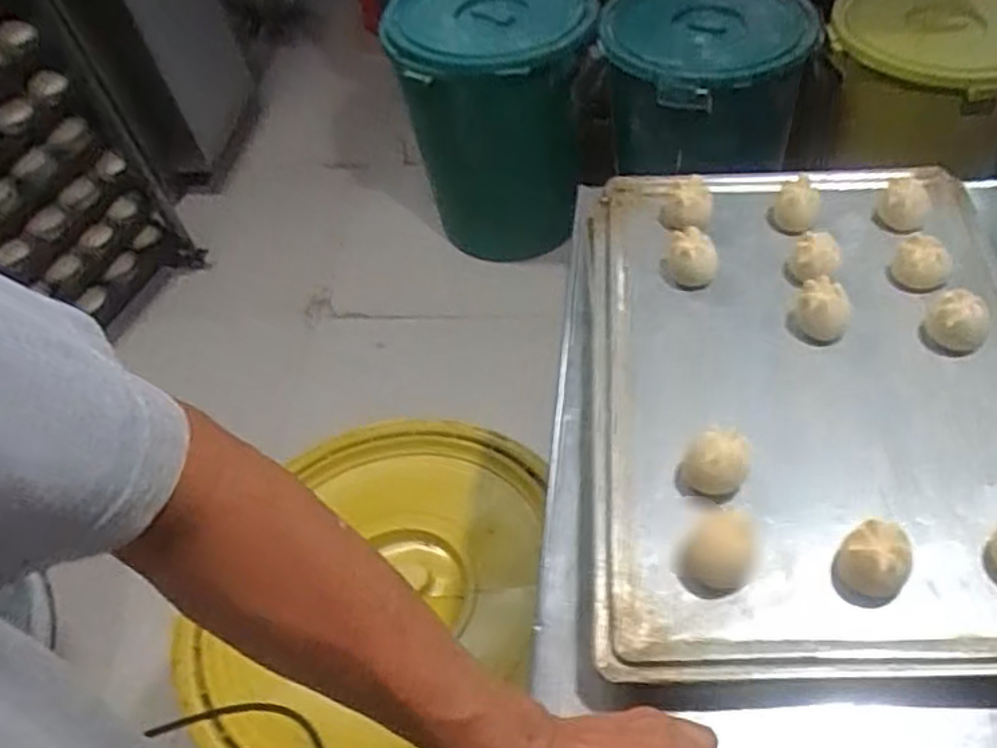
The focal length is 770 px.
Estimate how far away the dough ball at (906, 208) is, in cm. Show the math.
Edge pixels: (875, 206), (931, 206)
Real span: about 5.1 cm
Apparent span = 931 - 875 = 56 px
Depth = focal length * real span / apparent span = 770 * 5.1 / 56 = 70.1 cm
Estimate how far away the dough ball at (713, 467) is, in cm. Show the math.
Edge pixels: (679, 463), (749, 463)
Real span: about 4.8 cm
Apparent span = 749 - 679 = 70 px
Depth = focal length * real span / apparent span = 770 * 4.8 / 70 = 52.8 cm
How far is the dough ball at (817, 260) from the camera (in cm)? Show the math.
Edge pixels: (787, 257), (841, 257)
Real span: about 4.6 cm
Apparent span = 841 - 787 = 54 px
Depth = focal length * real span / apparent span = 770 * 4.6 / 54 = 65.6 cm
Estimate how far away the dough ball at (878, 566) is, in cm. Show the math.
Edge pixels: (873, 518), (873, 603)
Real span: about 5.2 cm
Apparent span = 603 - 518 = 85 px
Depth = focal length * real span / apparent span = 770 * 5.2 / 85 = 47.1 cm
